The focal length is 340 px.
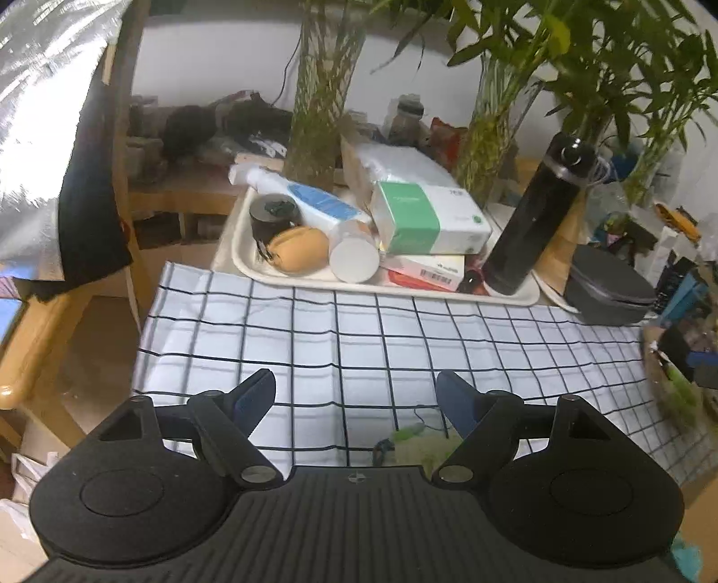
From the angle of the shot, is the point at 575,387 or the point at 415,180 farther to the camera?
the point at 415,180

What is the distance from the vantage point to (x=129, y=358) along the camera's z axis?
688 mm

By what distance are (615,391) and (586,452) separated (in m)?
0.443

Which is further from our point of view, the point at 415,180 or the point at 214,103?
the point at 214,103

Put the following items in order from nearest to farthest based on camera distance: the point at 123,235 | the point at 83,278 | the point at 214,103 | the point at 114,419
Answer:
1. the point at 114,419
2. the point at 83,278
3. the point at 123,235
4. the point at 214,103

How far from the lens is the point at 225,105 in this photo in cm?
71.9

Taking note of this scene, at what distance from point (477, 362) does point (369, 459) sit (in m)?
0.168

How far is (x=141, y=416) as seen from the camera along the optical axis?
74mm

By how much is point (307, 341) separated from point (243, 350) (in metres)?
0.061

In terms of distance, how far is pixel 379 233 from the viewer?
401mm

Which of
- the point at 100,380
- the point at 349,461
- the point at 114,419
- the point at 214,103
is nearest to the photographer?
the point at 114,419

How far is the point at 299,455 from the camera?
0.235m

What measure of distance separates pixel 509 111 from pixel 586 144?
13.3 cm

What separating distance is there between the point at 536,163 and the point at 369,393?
403 mm

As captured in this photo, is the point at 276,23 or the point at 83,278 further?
the point at 276,23

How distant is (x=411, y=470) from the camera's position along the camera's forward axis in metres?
0.060

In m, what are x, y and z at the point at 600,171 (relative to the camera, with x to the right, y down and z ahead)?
(0.300, -0.156, 0.306)

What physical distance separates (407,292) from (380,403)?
0.462 ft

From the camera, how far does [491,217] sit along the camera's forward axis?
0.593 m

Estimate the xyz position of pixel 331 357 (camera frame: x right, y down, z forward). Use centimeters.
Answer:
(-2.3, 5.5, 30.8)

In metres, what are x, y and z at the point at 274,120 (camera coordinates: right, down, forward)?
(-0.175, -0.383, 0.630)

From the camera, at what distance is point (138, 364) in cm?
24.9

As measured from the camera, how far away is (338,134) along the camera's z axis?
17.07 inches
